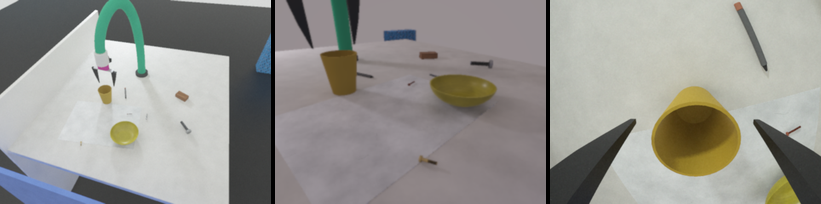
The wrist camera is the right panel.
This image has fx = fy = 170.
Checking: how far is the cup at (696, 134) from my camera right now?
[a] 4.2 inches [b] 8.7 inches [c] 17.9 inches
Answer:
b
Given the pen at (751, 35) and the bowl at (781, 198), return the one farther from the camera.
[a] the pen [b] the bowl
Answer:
b
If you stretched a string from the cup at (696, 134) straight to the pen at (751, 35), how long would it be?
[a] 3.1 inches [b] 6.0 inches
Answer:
b
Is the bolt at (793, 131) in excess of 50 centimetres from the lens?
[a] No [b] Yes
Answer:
a
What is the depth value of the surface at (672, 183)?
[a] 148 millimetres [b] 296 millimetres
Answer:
b
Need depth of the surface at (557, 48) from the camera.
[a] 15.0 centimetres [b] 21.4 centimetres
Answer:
b
